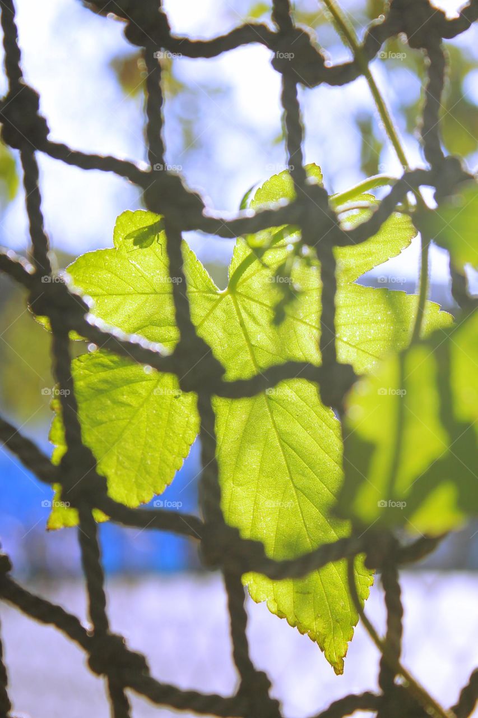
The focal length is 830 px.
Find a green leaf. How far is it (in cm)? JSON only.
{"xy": [261, 426], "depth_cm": 25.2}
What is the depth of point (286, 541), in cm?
24.3
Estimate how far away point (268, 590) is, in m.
0.239
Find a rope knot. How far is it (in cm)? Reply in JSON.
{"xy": [230, 549], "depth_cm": 21.7}
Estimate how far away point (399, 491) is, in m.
0.187
